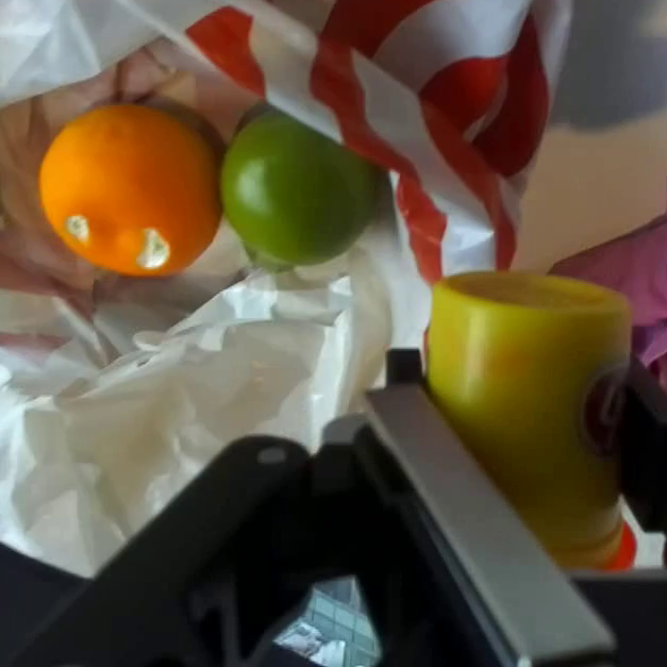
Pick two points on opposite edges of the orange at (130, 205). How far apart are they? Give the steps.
Real size ~ 7.1 cm
Edge pixels: (130, 104), (130, 274)
Size in the image = 274 - 104 = 170 px
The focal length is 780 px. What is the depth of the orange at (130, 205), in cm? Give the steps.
Distance from the camera = focal length * real size / size in the image = 780 * 7.1 / 170 = 32.6 cm
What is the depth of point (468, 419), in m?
0.14
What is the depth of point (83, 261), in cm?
39.3
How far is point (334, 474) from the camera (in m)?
0.12
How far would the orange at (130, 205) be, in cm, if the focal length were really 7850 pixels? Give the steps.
Distance from the camera = focal length * real size / size in the image = 7850 * 7.1 / 170 = 327.9 cm
